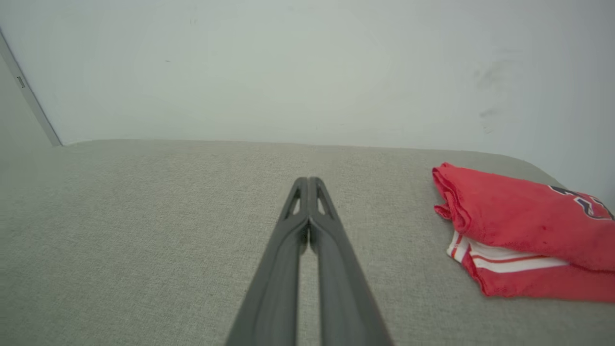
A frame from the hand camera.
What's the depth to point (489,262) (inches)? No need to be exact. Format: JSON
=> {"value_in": 8}
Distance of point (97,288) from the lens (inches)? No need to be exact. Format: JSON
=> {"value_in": 9}
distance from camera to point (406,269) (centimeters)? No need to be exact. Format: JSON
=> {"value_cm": 22}
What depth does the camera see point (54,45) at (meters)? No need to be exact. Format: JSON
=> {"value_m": 0.69}
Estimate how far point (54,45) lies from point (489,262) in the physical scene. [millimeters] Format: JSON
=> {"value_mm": 1181}
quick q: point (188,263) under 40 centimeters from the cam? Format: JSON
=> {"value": true}
